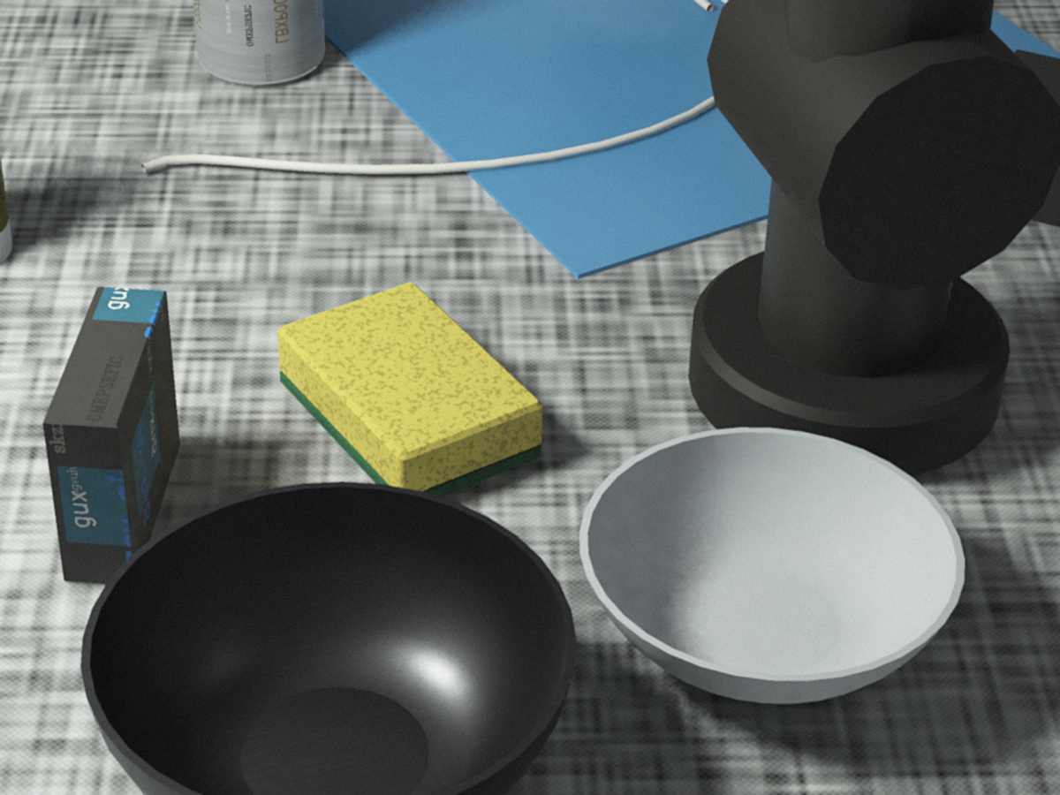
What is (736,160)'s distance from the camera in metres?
1.140

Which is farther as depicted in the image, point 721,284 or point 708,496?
point 721,284

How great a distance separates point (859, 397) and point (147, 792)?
0.343 metres

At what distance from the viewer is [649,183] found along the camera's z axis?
3.678 ft

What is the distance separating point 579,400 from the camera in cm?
98.7

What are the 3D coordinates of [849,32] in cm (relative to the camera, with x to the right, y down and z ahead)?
(11.7, -13.4, 85.5)

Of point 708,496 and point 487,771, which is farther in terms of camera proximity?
point 708,496

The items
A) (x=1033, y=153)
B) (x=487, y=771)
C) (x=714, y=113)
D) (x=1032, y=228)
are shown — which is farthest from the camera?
(x=714, y=113)

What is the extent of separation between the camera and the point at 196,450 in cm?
95.4

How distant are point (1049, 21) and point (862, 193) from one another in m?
0.452

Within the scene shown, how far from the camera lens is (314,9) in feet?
3.875

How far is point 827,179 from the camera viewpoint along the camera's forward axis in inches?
33.63

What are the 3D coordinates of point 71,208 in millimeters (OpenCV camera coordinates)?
(-216, -89, 1097)

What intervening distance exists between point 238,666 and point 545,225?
0.327m

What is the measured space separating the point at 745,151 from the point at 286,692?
430 millimetres

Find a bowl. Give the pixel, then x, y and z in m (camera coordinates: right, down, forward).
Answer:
(770,563), at (0.093, 0.064, 0.899)

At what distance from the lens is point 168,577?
2.710 ft

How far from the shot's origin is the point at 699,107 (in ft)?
3.843
